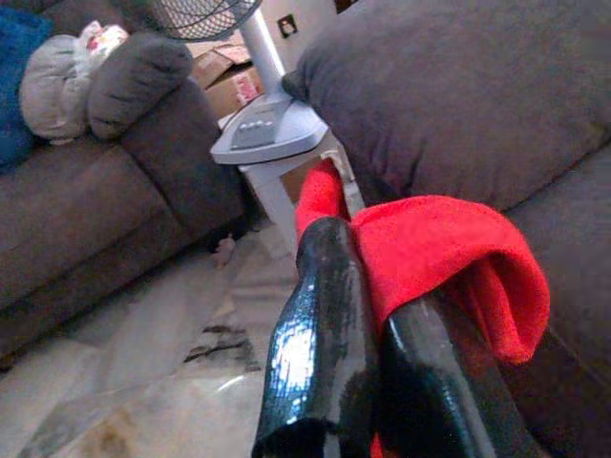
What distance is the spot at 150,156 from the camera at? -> About 0.929 m.
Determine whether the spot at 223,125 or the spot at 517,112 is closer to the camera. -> It looks like the spot at 517,112 is nearer.
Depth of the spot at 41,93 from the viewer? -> It's roughly 0.889 m from the lens.
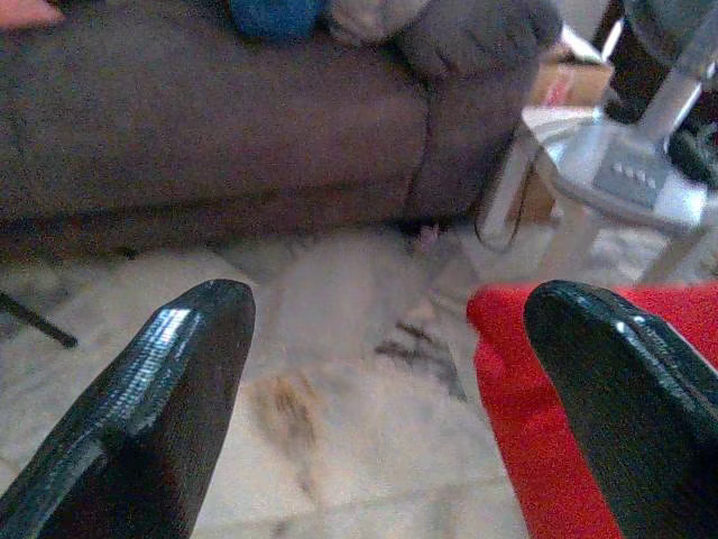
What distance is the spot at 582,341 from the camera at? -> About 0.081 m.
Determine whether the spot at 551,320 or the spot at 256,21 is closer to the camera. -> It looks like the spot at 551,320 is nearer.
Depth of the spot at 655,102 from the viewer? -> It's roughly 0.769 m from the lens.
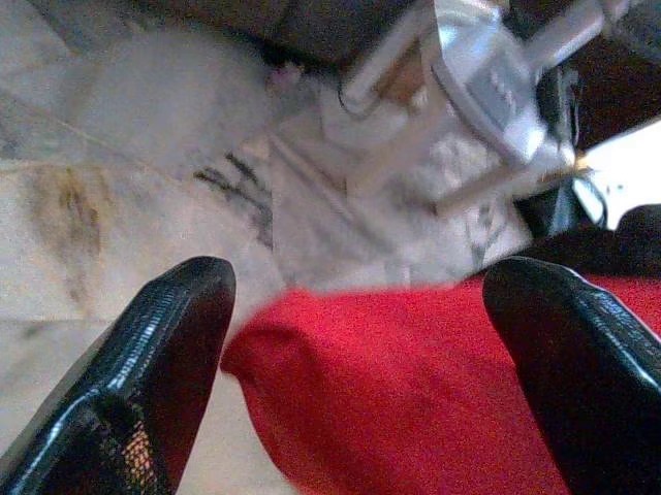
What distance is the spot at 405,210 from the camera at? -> About 1.053 m.
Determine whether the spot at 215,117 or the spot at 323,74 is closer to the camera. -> It looks like the spot at 215,117 is nearer.
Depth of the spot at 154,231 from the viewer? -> It's roughly 0.728 m from the lens.
